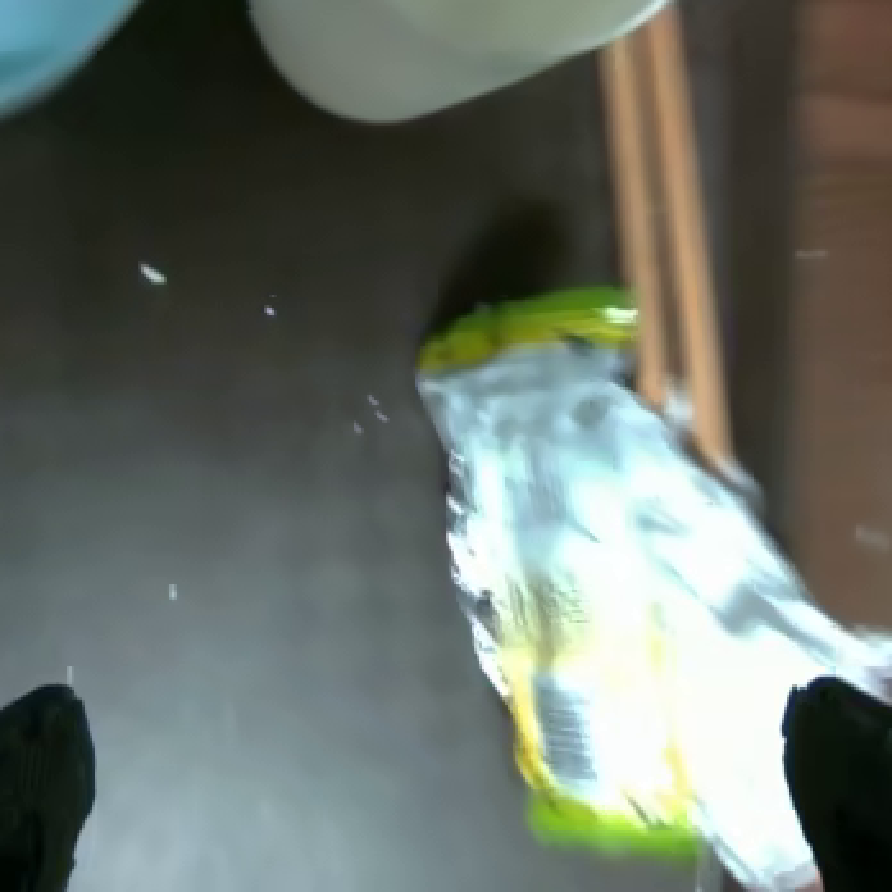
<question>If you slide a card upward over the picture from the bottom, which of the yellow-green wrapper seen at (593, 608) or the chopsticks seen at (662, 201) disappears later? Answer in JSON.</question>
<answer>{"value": "the chopsticks"}</answer>
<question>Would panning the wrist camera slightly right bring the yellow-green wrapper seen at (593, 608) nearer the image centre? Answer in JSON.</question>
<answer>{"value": "yes"}</answer>
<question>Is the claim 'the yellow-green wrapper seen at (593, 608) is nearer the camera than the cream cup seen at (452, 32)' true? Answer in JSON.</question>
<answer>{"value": "no"}</answer>
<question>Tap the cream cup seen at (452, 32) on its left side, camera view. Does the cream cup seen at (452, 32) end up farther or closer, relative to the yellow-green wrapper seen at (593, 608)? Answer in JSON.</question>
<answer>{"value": "closer"}</answer>
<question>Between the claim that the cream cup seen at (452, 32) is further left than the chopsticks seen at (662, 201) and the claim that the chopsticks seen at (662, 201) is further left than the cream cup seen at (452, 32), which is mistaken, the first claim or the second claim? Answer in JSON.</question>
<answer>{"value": "the second claim"}</answer>
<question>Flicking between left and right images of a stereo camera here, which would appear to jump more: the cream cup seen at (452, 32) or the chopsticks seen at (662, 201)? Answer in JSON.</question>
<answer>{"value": "the cream cup"}</answer>
